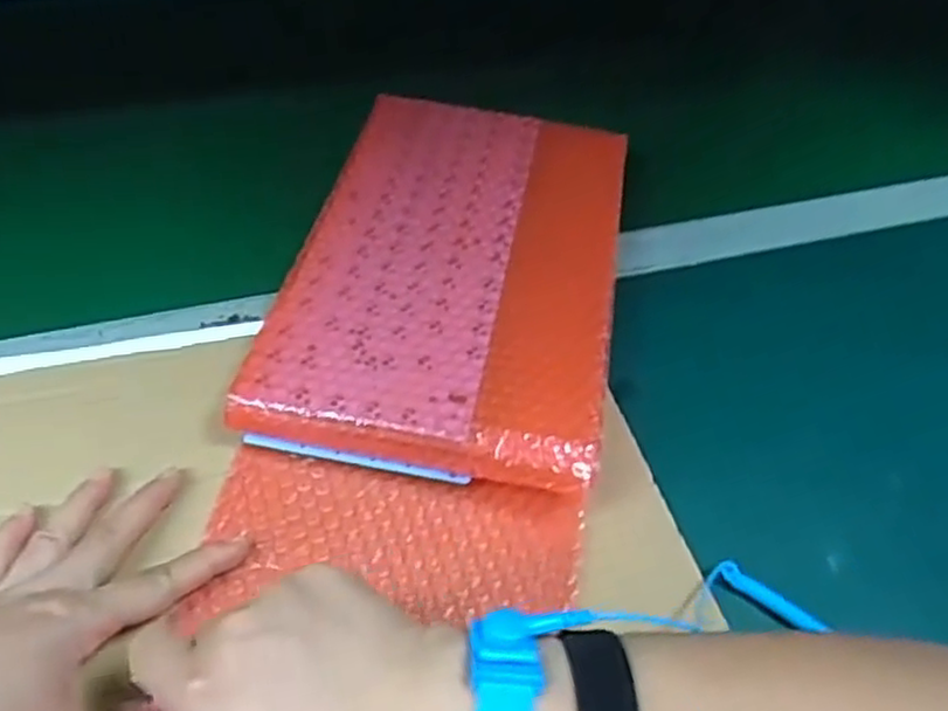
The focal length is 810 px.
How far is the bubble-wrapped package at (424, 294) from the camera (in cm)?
51.3
